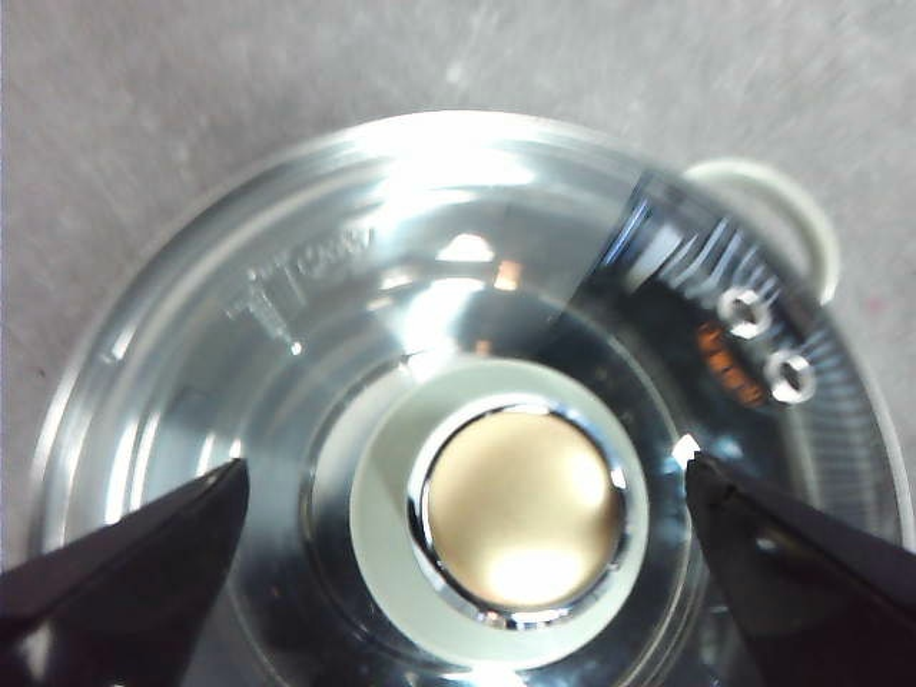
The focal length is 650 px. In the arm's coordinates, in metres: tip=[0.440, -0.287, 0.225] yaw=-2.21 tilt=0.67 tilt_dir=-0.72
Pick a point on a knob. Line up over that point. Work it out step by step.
Knob: pixel (501, 507)
Going straight down, the gripper lands at: (471, 503)
Error right in the picture ≈ 0.006 m
Error up in the picture ≈ -0.001 m
Picture right, in the arm's axes = (cos(yaw), sin(yaw)) = (cos(-2.21), sin(-2.21)) = (-0.597, -0.803)
Picture up, in the arm's axes = (-sin(yaw), cos(yaw)) = (0.803, -0.597)
Move = error right × picture right + error up × picture up = 0.006 × (-0.597, -0.803) + (-0.001) × (0.803, -0.597) = (-0.004, -0.004) m
New position = tip + move = (0.440, -0.287) + (-0.004, -0.004) = (0.436, -0.291) m
Length of the move = √((-0.004)² + (-0.004)²) = 0.006 m
Lined up before moving (within 0.02 m)? 0.006 < 0.02, so yes
